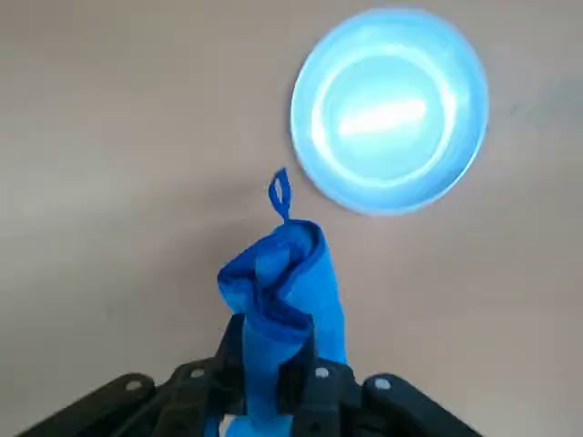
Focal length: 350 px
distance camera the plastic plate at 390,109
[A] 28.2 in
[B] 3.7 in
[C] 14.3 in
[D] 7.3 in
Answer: [C]
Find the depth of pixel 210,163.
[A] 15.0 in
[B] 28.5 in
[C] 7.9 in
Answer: [A]
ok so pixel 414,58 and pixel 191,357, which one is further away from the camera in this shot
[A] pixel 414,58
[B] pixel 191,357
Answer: [B]
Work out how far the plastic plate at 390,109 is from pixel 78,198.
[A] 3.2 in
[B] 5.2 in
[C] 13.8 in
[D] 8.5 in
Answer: [C]
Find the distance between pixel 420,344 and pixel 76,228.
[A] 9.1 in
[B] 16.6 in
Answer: [B]
